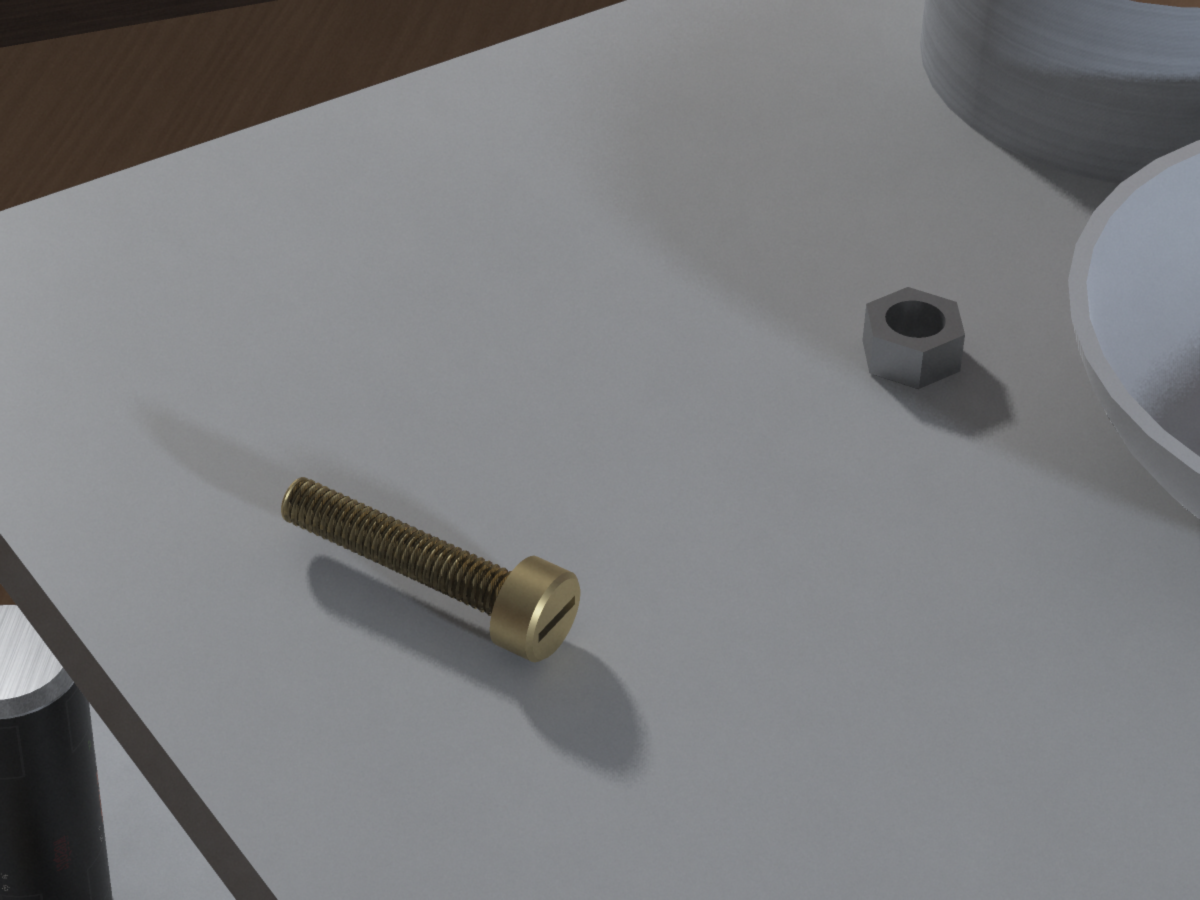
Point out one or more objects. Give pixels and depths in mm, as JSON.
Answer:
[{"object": "nut", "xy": [913, 337], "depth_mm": 532}]

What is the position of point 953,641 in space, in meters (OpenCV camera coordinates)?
(0.056, 0.030, 0.474)

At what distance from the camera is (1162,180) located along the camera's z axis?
0.517m

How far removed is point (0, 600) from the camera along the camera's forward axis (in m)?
2.480

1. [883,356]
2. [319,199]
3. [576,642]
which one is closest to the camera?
[576,642]

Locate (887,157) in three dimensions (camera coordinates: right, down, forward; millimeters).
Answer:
(55, -56, 575)

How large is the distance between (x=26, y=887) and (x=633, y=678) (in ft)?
2.005

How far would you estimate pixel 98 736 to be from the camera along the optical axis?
1.150 meters

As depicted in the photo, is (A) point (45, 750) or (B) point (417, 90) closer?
(B) point (417, 90)

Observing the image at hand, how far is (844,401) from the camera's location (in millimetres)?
518

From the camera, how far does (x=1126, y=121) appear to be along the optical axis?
561mm

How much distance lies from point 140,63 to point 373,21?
251mm

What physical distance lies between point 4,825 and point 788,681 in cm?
59.7

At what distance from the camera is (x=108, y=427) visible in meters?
0.508

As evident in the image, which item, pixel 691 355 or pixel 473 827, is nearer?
pixel 473 827

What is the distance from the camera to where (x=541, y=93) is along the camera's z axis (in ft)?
1.930

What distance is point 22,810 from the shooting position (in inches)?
39.61

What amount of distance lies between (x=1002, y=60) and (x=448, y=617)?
0.556 feet
